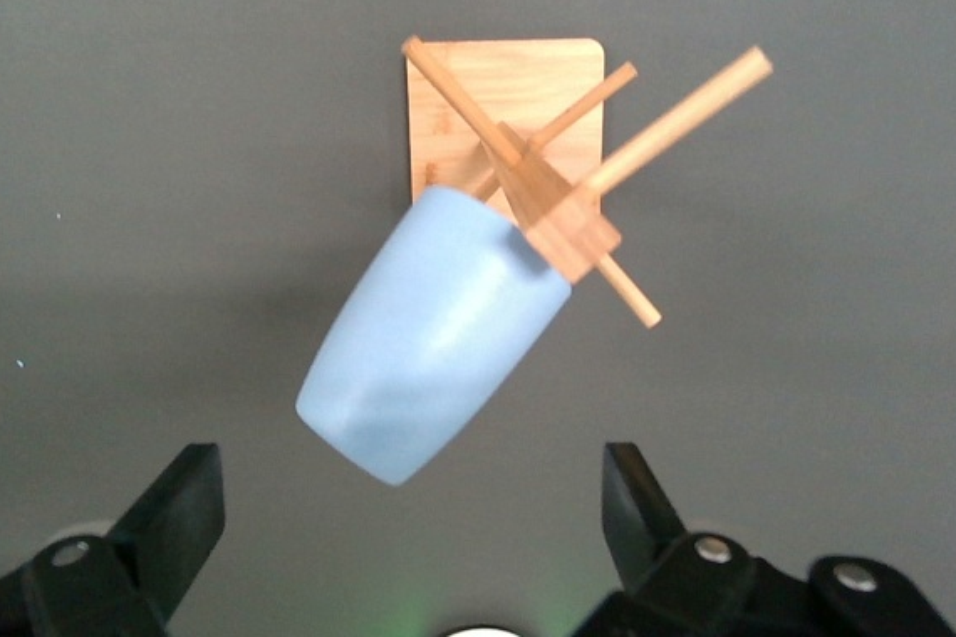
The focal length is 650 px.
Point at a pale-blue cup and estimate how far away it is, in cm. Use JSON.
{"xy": [458, 294], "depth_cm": 24.2}
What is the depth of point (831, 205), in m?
0.574
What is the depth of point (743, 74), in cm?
21.5
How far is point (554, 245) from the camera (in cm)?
22.3
